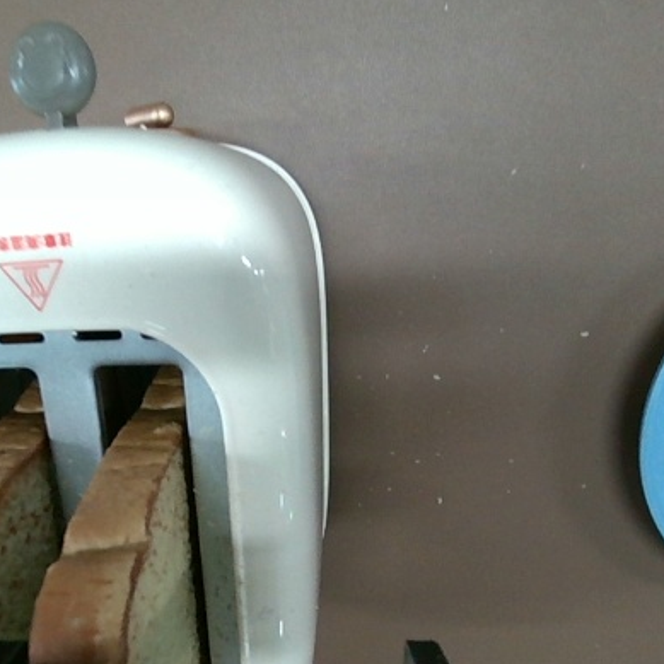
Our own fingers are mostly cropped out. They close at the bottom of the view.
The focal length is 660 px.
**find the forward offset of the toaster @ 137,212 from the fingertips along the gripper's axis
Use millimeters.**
10 mm

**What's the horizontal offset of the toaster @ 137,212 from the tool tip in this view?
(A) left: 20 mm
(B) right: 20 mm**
A

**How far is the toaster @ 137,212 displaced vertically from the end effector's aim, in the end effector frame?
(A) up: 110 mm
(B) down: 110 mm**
A

